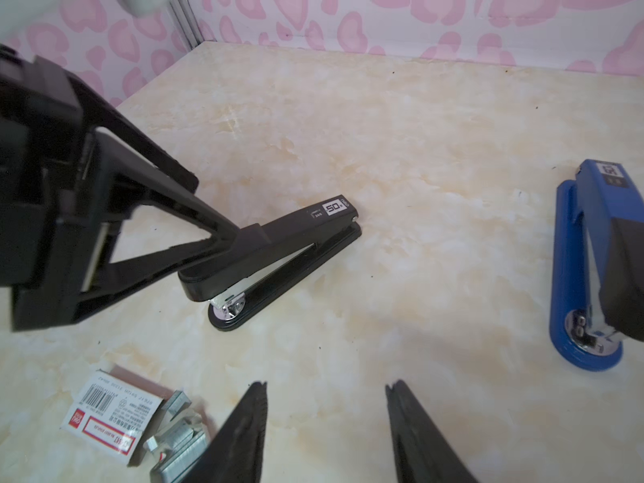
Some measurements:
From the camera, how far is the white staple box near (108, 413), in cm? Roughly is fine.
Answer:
approximately 20 centimeters
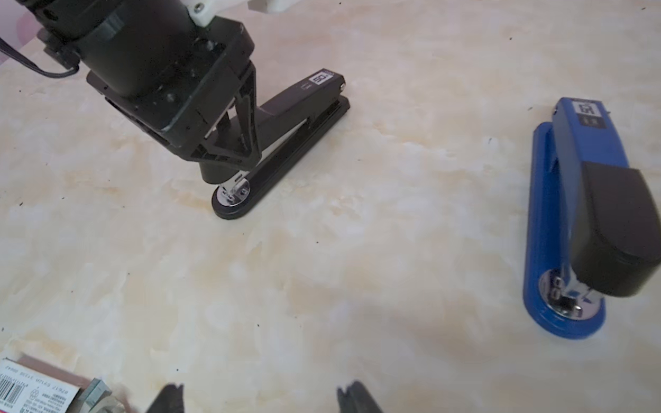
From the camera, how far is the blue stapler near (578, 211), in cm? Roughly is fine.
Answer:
approximately 21 centimeters
